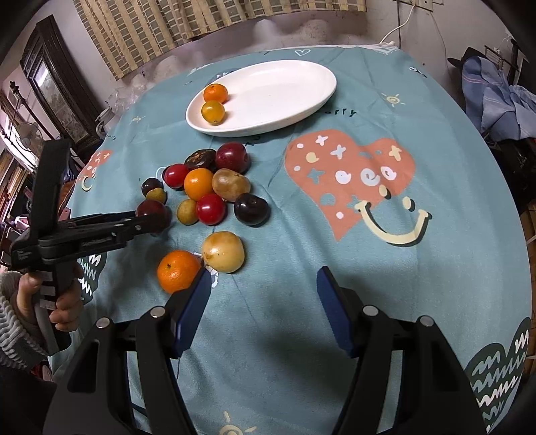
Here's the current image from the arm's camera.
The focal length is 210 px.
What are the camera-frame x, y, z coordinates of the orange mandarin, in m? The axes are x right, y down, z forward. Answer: (-0.076, 0.046, 0.166)
